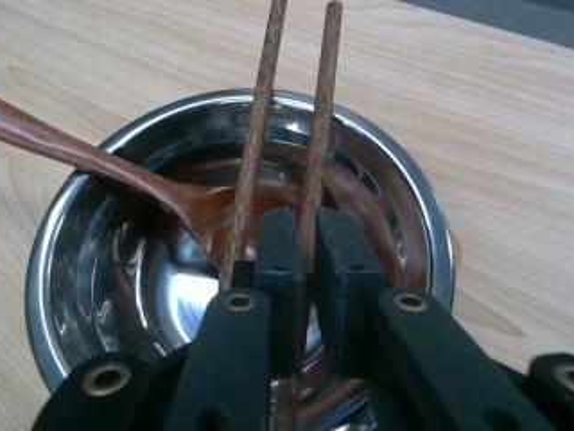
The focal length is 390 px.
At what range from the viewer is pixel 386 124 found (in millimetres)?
216

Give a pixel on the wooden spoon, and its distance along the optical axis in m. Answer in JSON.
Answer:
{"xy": [26, 135], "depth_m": 0.132}

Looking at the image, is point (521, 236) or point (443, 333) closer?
point (443, 333)

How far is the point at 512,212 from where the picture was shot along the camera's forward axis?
0.610 feet

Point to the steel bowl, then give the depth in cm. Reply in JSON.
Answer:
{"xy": [393, 193], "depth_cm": 14.1}

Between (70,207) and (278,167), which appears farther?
(278,167)

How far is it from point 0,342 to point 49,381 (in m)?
0.085

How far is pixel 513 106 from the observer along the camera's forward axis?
0.220 meters

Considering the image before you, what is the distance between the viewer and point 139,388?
54mm

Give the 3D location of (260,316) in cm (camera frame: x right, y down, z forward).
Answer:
(-0.4, 1.7, 6.6)

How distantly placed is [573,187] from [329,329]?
0.567 ft

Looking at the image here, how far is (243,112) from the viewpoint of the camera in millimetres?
160

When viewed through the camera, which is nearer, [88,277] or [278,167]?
[88,277]

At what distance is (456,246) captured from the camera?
176 mm

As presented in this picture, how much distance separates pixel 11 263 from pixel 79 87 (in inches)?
4.71

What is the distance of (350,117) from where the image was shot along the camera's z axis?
0.151m

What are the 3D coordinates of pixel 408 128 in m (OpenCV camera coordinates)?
(0.065, -0.047, 0.214)

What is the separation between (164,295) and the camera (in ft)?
0.511

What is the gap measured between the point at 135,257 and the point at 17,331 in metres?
0.066
